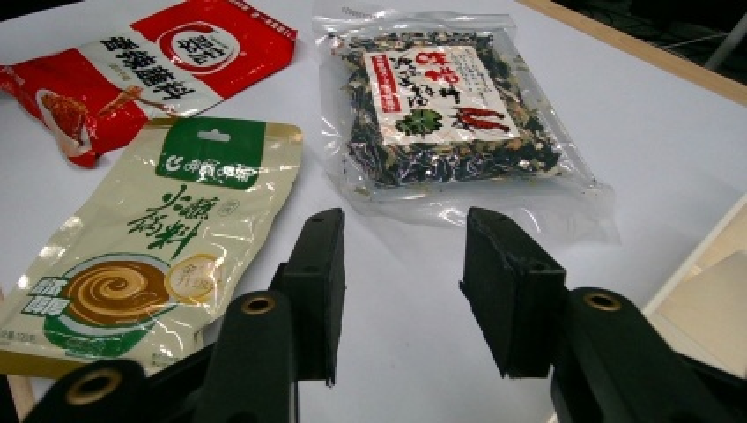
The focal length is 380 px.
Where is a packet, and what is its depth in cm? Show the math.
Pixel: (159, 71)
Edge pixels: (38, 119), (290, 30)
Apparent size = sqrt((290 - 38)^2 + (119 - 30)^2) = 267 px
True size: about 21.4 cm
Depth = focal length * true size / apparent size = 380 * 21.4 / 267 = 30.5 cm
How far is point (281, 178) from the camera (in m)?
0.26
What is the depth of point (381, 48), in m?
0.33
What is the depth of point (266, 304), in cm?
7.1
